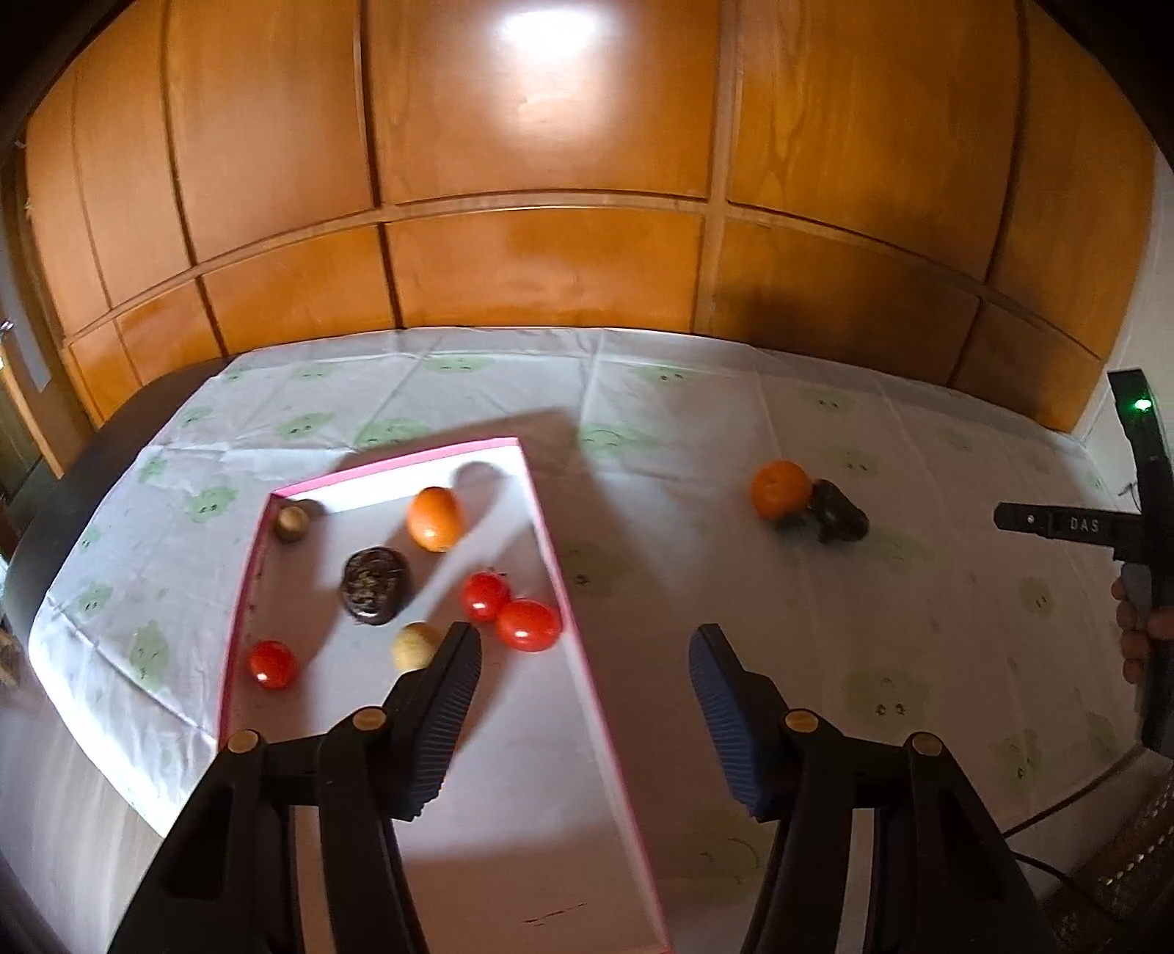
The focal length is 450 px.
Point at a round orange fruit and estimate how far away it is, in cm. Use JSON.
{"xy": [435, 518], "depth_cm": 24.6}
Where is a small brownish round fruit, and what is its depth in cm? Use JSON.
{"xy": [292, 522], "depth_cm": 25.7}
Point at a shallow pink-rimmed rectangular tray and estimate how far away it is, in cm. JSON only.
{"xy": [569, 610], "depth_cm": 20.3}
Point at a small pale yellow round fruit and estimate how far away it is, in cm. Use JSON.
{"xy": [413, 646], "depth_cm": 19.5}
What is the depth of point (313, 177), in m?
0.362
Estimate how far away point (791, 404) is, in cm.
38.9
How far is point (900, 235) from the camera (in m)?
0.344
